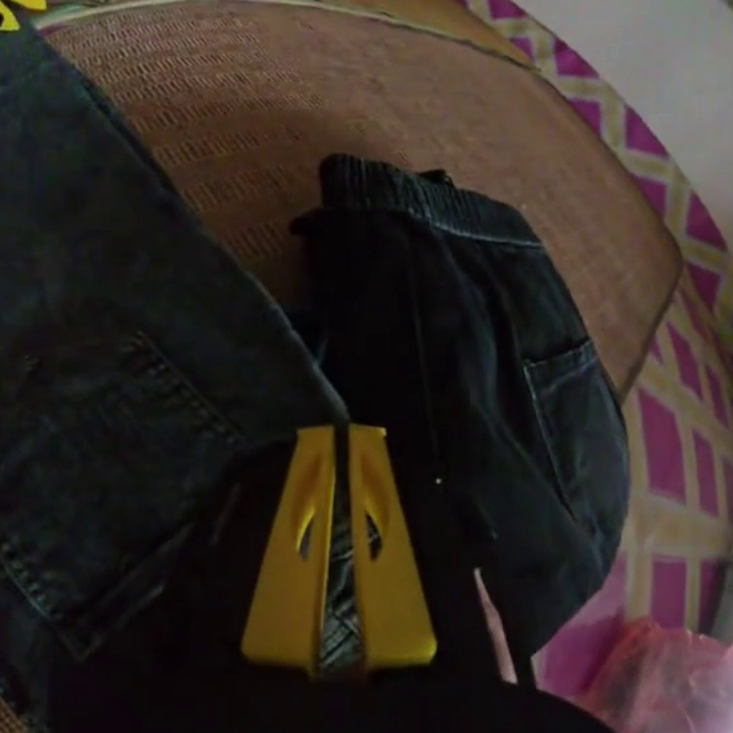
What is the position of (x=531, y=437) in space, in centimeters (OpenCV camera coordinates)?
(11.1, 4.4, 23.6)

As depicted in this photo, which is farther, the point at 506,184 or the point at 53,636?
the point at 506,184

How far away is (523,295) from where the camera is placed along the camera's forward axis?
11.39 inches

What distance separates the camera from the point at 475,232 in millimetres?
289

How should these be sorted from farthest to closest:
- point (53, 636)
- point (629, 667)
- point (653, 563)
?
1. point (653, 563)
2. point (629, 667)
3. point (53, 636)

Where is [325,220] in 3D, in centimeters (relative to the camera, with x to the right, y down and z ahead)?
(-2.7, -10.0, 25.0)

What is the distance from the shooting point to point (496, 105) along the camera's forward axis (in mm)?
729

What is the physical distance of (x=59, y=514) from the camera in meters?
0.154

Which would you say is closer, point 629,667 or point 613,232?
point 629,667

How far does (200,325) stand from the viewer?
22.4 cm

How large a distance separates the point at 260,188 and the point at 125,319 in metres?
0.187

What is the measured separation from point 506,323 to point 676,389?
67.3 cm

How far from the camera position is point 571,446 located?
25.9cm

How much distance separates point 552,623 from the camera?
0.216m

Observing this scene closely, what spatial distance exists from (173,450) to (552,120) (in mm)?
1246

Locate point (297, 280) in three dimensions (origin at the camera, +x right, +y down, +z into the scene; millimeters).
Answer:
(-57, -73, 311)

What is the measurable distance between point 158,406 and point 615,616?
54.8 cm

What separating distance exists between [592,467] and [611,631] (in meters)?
0.280

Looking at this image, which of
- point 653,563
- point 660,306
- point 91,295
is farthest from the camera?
point 660,306

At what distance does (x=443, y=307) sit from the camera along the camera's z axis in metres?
0.230

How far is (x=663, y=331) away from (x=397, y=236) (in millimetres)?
794

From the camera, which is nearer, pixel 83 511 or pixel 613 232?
pixel 83 511

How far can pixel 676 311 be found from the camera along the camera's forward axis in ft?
2.724
